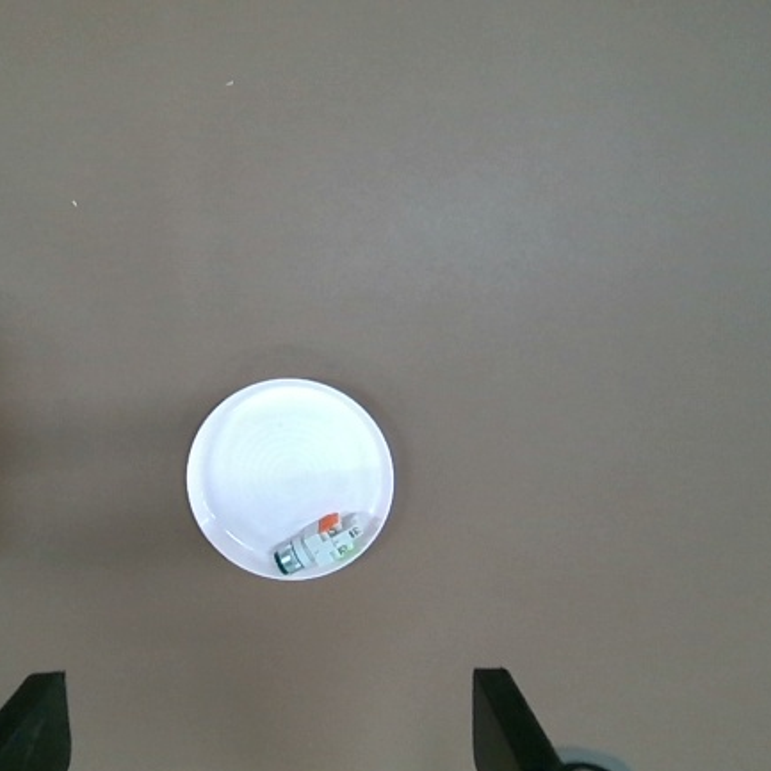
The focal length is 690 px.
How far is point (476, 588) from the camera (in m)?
0.64
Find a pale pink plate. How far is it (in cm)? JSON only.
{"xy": [276, 453], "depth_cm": 62.5}
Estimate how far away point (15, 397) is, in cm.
62.8
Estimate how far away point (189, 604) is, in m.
0.66
